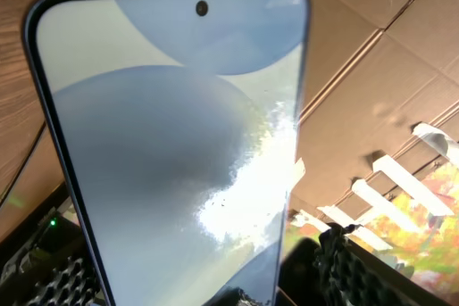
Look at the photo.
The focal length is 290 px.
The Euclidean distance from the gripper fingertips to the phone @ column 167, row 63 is 6.0 cm.
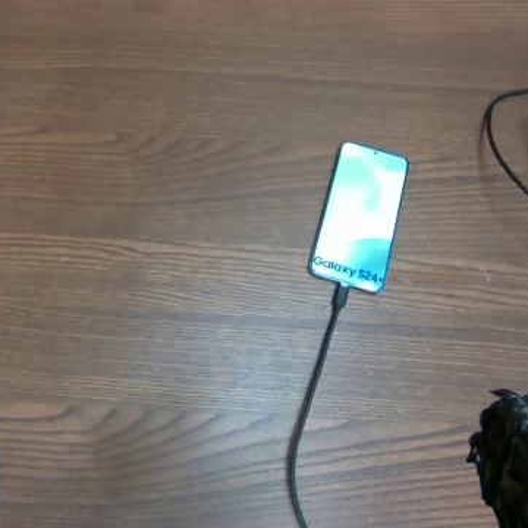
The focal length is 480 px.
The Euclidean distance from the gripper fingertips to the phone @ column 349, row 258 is 40.1 cm.
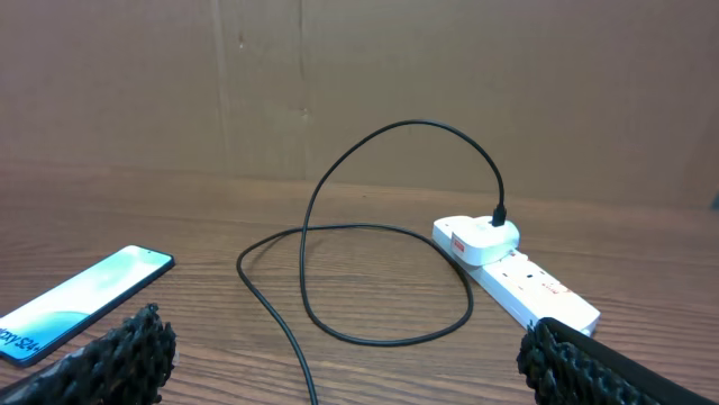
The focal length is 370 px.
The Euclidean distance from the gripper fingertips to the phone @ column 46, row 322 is 37.3 cm.
